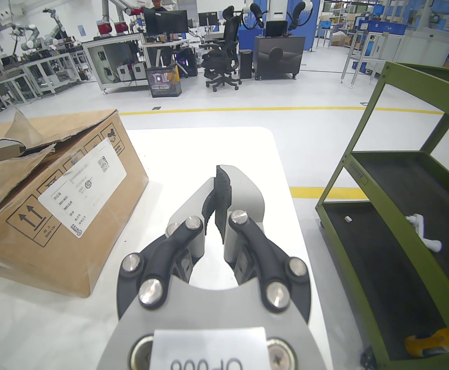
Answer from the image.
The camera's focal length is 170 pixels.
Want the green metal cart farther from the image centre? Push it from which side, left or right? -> left
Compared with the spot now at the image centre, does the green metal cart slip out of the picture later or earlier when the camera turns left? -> earlier
